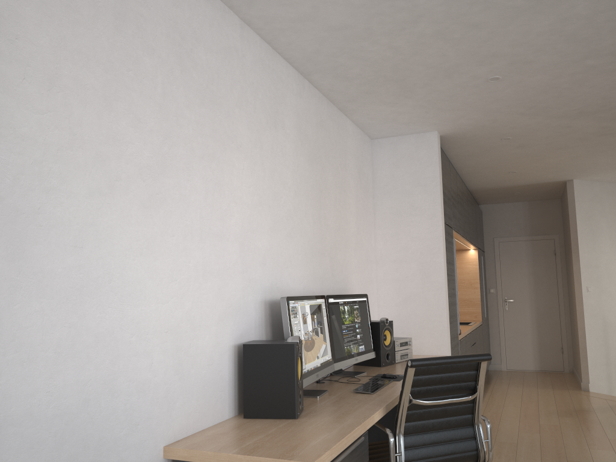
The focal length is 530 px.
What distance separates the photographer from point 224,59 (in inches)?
101

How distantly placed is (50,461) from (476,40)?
284cm

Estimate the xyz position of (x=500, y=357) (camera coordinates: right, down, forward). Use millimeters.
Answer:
(3100, 2036, 8577)

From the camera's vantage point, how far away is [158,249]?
2009 millimetres

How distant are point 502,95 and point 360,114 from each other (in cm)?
107

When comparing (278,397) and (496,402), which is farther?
(496,402)

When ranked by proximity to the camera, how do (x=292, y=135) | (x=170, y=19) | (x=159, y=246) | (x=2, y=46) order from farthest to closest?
(x=292, y=135)
(x=170, y=19)
(x=159, y=246)
(x=2, y=46)

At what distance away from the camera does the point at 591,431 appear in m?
4.84

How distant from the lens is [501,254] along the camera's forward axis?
873 centimetres

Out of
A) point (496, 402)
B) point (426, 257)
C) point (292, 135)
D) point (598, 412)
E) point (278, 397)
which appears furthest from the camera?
point (496, 402)

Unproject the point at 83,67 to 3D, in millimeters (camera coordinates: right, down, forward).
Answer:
(-724, -526, 1719)

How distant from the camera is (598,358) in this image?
6.78 meters

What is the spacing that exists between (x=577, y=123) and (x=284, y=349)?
358cm

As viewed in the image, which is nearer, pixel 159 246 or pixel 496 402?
pixel 159 246

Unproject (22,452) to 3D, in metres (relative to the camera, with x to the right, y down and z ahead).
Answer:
(-0.77, 0.59, 1.43)

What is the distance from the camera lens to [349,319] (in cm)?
360

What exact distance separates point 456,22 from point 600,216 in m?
5.36

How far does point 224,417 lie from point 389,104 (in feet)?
8.63

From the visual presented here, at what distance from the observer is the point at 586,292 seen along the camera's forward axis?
683 cm

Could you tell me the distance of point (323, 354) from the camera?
309 cm

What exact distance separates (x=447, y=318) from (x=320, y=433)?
9.01ft

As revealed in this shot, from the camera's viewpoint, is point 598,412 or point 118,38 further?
point 598,412

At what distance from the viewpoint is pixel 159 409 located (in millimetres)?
1957
